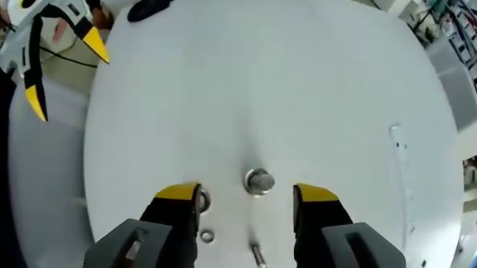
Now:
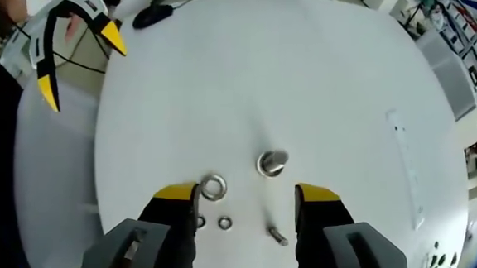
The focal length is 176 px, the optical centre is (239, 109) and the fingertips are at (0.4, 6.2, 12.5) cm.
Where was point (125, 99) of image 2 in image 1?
[115, 99]
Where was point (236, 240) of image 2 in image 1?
[219, 254]
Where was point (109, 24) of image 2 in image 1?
[91, 30]
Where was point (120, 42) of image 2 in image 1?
[102, 50]
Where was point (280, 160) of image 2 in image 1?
[266, 183]
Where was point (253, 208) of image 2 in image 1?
[238, 224]
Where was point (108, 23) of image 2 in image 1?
[91, 29]
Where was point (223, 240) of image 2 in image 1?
[206, 252]
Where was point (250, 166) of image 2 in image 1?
[238, 180]
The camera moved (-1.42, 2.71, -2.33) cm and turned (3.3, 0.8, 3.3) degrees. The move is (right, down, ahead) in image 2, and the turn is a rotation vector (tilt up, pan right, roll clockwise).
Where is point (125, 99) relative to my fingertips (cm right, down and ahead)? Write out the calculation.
Match in image 1: (115, 99)
Lens distortion: too large to triangulate
Depth ~ 26.8 cm
Right of the camera ~ -20.4 cm
Down from the camera ~ -1.8 cm
Offset = (right, down, depth) - fingertips = (-20.4, -1.8, 26.8) - (0.4, 6.2, 12.5) = (-20.8, -8.0, 14.3) cm
Between the fingers? no
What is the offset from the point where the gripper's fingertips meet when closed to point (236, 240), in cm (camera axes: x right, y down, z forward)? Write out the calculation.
Match in image 1: (219, 254)
Lens distortion: too large to triangulate
Depth ~ 18.4 cm
Right of the camera ~ -0.4 cm
Down from the camera ~ 17.2 cm
Offset = (right, down, depth) - fingertips = (-0.4, 17.2, 18.4) - (0.4, 6.2, 12.5) = (-0.8, 11.0, 5.9) cm
Between the fingers? no
